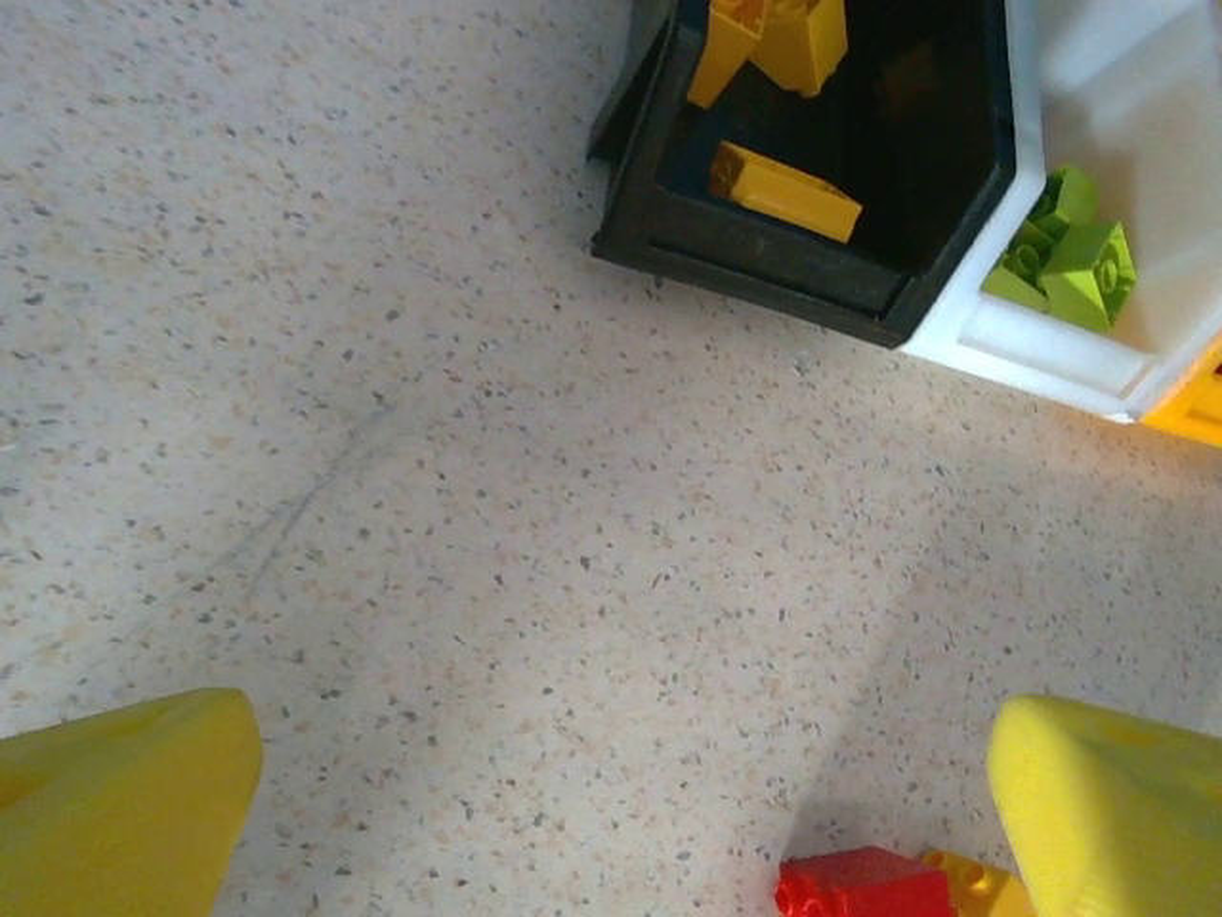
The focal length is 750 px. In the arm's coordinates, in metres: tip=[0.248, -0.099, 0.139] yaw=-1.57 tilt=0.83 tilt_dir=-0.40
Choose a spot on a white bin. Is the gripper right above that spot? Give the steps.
White bin: pixel (1127, 96)
Going straight down, the gripper lands at: (438, 694)
Offset right in the image ≈ 0.276 m
Offset up in the image ≈ 0.254 m
Image right, in the arm's axes = (cos(yaw), sin(yaw)) = (cos(-1.57), sin(-1.57)) = (0.001, -1.000)
Image up, in the arm's axes = (-sin(yaw), cos(yaw)) = (1.000, 0.001)
Move = offset right * image right + offset up * image up = 0.276 * (0.001, -1.000) + 0.254 * (1.000, 0.001) = (0.254, -0.276) m
New position = tip + move = (0.248, -0.099) + (0.254, -0.276) = (0.502, -0.375) m
Distance to move = sqrt(0.254^2 + (-0.276)^2) = 0.375 m
Lined up (within 0.02 m)? 0.375 >= 0.02, so no
